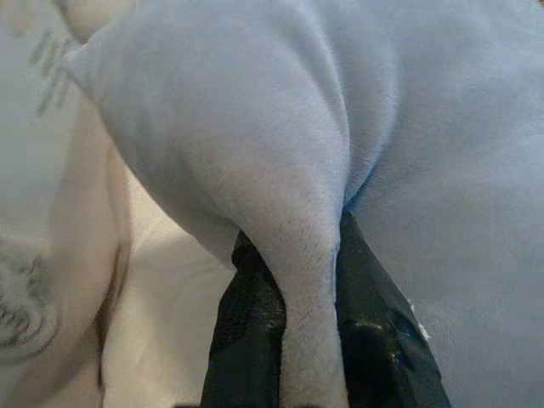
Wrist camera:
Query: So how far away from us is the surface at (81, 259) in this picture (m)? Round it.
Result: Around 0.36 metres.
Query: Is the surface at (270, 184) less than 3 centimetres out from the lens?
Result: No
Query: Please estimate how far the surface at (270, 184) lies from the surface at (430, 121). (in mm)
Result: Looks like 65 millimetres.
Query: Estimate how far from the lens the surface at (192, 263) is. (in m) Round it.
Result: Roughly 0.37 metres from the viewpoint.
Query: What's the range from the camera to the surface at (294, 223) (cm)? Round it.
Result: 7 centimetres.
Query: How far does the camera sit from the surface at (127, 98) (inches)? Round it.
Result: That's 5 inches.
